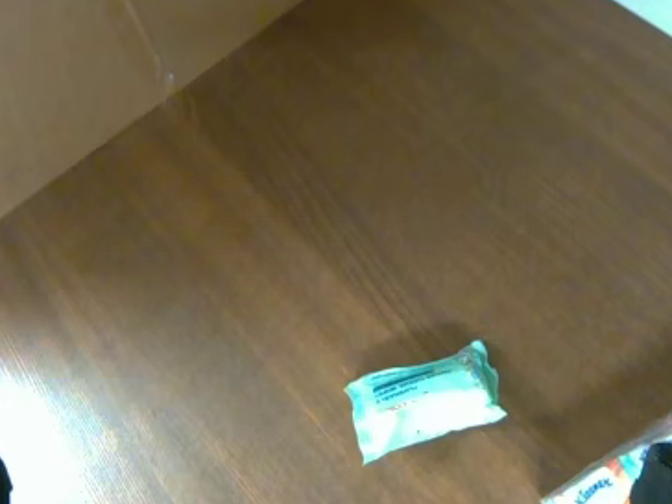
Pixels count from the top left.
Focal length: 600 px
Question: Looking down from my wrist, is the packet at pixel [420, 403] off to my left? Answer yes or no.
Answer: No.

Question: Distance from the jaw tips to the packet at pixel [420, 403] along the approach axis?
Answer: About 28.4 cm.

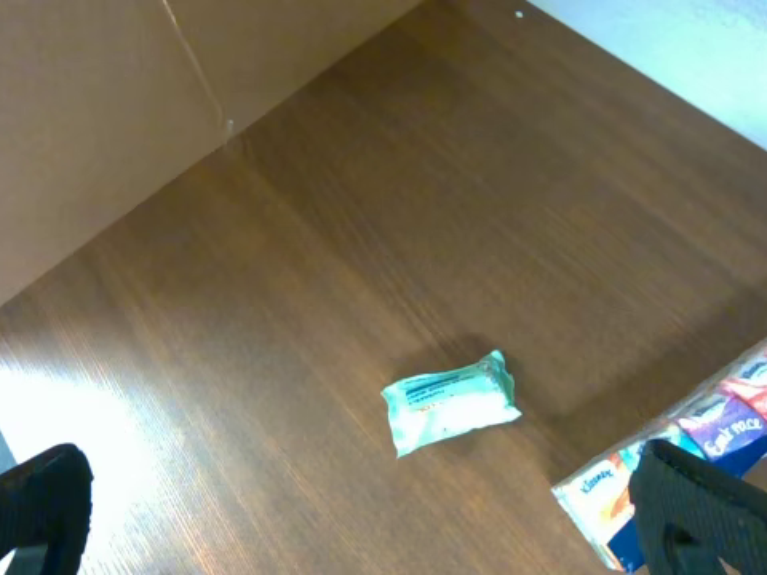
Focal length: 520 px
Question: Looking down from my wrist, is the small green packet off to my left? Answer yes or no.
Answer: No.

Question: Distance from the jaw tips to the small green packet along the approach axis?
Answer: About 29.0 cm.

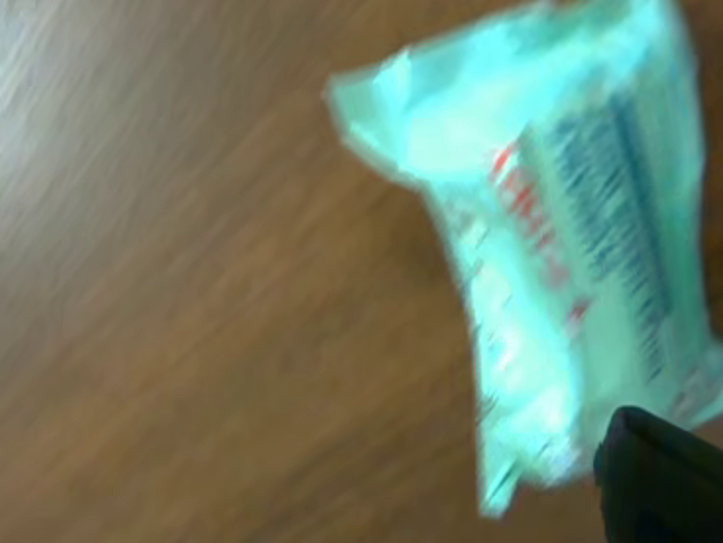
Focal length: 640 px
Question: Looking down from my wrist, is the packet off to my left? Answer yes or no.
Answer: No.

Question: Distance from the jaw tips to the packet along the approach axis?
Answer: About 5.1 cm.

